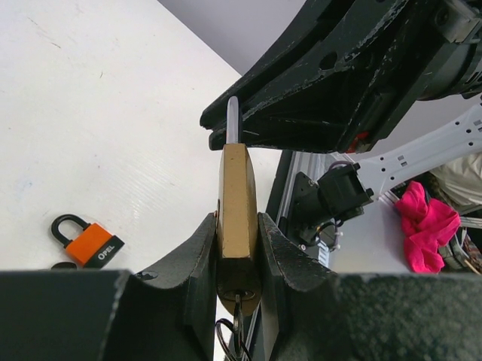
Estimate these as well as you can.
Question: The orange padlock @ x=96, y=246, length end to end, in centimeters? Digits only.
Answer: 7.3

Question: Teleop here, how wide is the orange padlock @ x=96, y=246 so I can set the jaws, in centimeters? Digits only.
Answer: 4.2

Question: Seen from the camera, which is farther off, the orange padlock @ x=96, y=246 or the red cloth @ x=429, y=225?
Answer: red cloth

